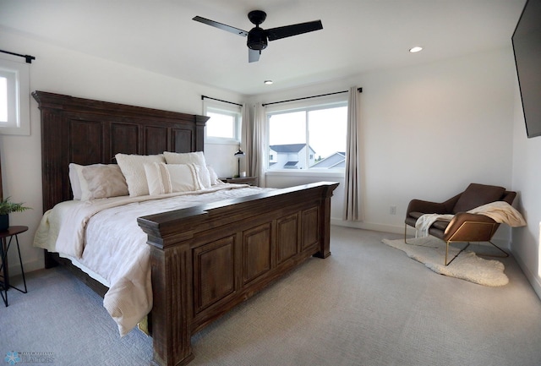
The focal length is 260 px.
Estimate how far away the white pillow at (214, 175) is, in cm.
376.6
